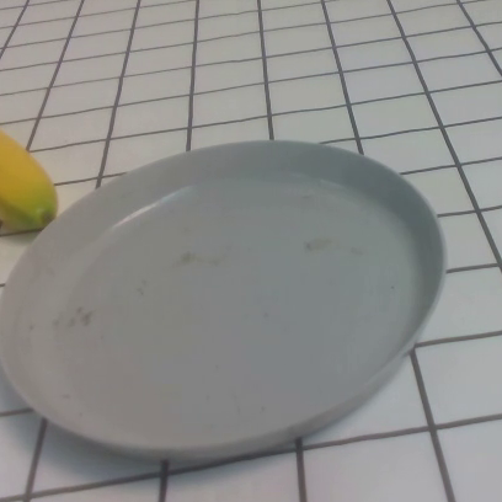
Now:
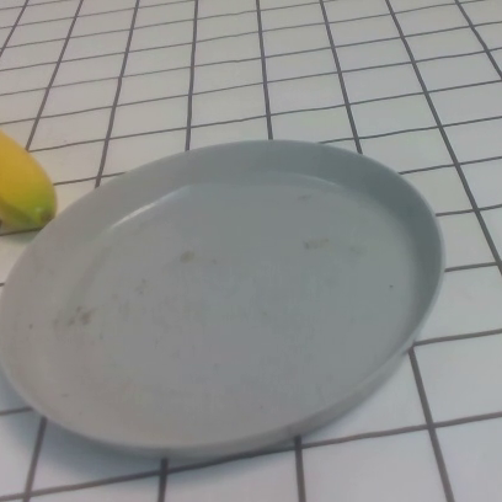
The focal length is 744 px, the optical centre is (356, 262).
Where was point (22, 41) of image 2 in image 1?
[23, 41]
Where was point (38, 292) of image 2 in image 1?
[39, 293]
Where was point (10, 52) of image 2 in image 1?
[11, 52]
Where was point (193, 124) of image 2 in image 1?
[194, 125]
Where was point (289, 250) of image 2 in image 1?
[290, 251]
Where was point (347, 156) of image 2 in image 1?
[348, 157]
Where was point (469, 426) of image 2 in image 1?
[470, 428]
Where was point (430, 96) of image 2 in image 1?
[431, 96]
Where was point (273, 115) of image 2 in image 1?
[274, 115]
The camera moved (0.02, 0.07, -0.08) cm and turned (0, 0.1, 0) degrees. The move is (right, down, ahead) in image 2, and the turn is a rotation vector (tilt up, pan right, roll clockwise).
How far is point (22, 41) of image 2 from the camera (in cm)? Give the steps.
In image 1: (23, 41)
Lens distortion: small
With the camera's turn undone = (23, 41) rotated by (0, -0.1, 0) degrees = (21, 41)
Disparity in x = 21 - 22 = -1 px, too small to triangulate
Depth ≈ 58.5 cm
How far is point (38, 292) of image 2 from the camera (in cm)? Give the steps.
In image 1: (39, 293)
Lens distortion: small
With the camera's turn undone = (39, 293) rotated by (0, -0.1, 0) degrees = (37, 293)
Disparity in x = 37 - 38 = -1 px, too small to triangulate
Depth ≈ 34.2 cm
